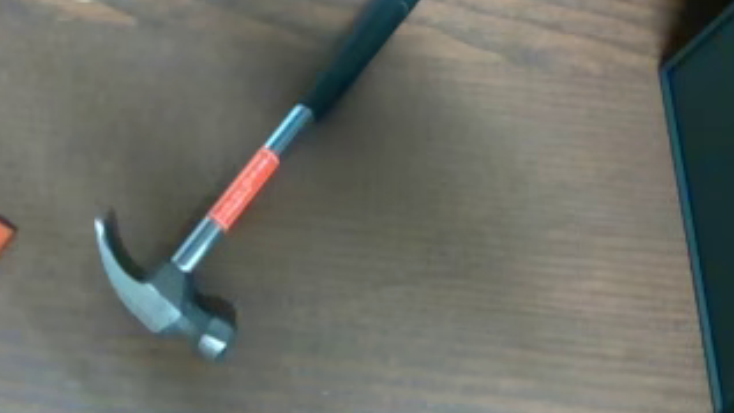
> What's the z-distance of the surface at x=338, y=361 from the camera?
0.283 meters
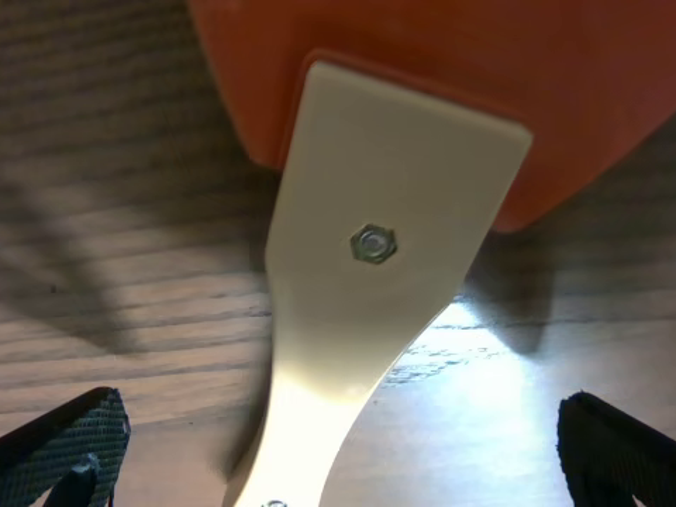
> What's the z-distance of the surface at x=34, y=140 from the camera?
0.086 meters
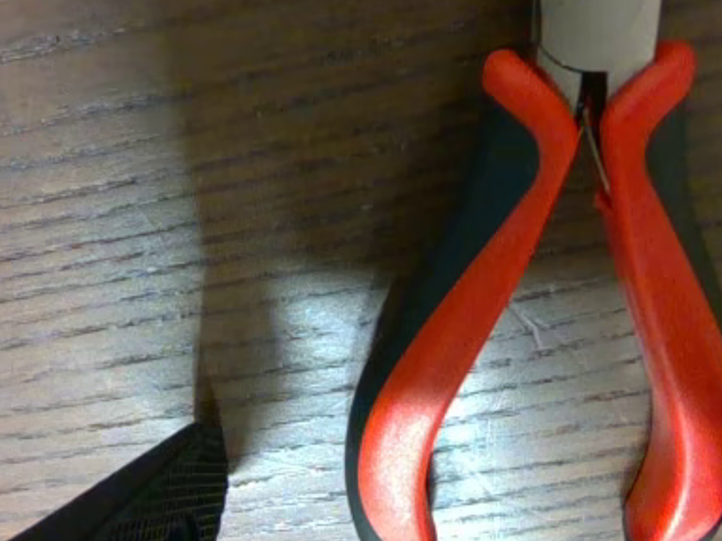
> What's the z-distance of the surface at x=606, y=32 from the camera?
0.064 meters
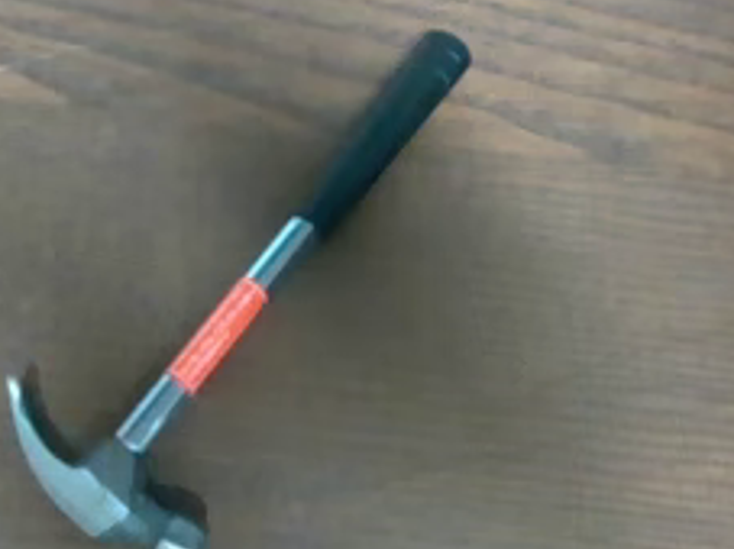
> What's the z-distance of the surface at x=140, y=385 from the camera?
0.286 meters
